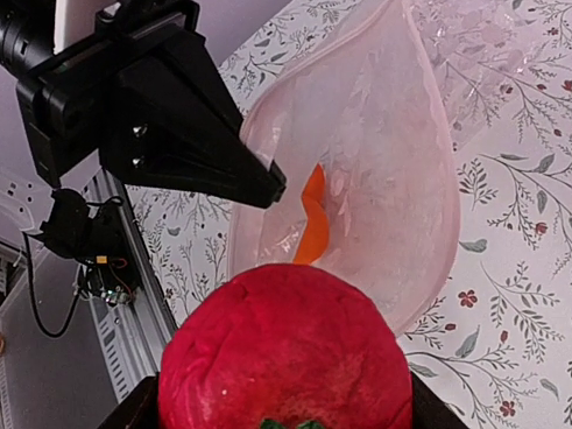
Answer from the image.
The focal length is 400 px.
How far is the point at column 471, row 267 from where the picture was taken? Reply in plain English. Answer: The camera is 333 millimetres from the point at column 471, row 267.
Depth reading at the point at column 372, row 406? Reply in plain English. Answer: I'd say 65 millimetres.
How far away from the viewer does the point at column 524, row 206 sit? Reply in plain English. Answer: Roughly 326 millimetres from the viewpoint.
